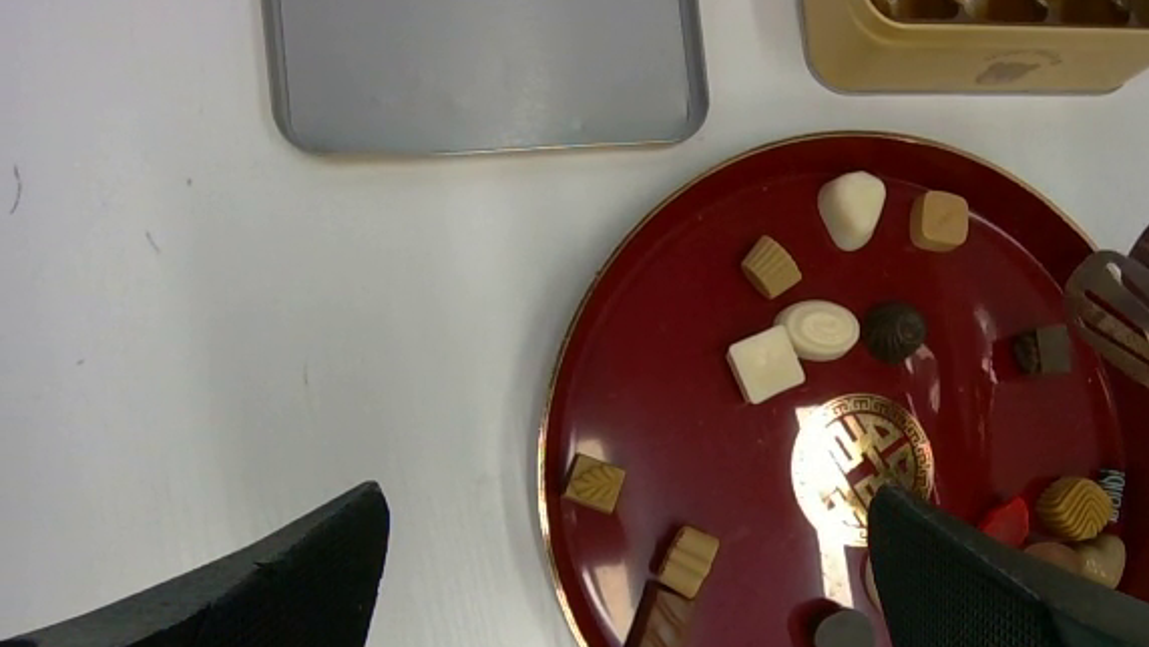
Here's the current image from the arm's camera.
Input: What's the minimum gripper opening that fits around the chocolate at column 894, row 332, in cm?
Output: About 2.6 cm across.
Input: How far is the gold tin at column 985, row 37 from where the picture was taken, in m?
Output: Depth: 0.333 m.
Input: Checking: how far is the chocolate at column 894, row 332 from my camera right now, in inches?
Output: Estimated at 14.1 in.
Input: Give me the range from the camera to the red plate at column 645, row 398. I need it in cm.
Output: 34.6 cm, roughly.
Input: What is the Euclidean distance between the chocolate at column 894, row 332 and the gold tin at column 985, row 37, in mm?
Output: I'd say 130 mm.
